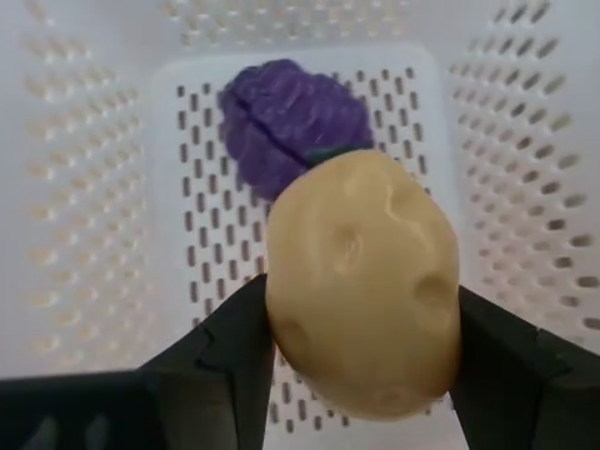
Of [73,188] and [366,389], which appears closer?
[366,389]

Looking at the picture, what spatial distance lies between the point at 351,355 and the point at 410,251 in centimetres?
2.4

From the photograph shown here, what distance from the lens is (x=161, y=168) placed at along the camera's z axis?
16.7cm

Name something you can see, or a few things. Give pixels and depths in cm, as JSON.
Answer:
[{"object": "tan-brown oval toy potato", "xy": [364, 290], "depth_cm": 7.8}, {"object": "dark purple lumpy toy", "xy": [286, 120], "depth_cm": 12.8}]

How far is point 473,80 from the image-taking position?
0.148 m

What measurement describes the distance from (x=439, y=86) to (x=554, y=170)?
2.96 inches

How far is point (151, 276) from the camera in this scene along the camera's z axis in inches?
6.08

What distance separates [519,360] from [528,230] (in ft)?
0.250

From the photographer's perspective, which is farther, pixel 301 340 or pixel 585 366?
pixel 301 340

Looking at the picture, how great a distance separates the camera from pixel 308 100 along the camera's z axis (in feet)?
0.421

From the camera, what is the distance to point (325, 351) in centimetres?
8.1

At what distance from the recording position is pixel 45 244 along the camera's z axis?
0.105 m

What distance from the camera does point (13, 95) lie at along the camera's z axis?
100 millimetres

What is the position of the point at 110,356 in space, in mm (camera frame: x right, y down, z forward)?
(-56, 39, 123)

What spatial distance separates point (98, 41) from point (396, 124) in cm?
11.3

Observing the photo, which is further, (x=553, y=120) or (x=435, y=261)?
(x=553, y=120)

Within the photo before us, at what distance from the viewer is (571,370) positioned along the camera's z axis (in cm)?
5.7

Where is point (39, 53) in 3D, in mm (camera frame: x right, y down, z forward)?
(-67, -45, 109)
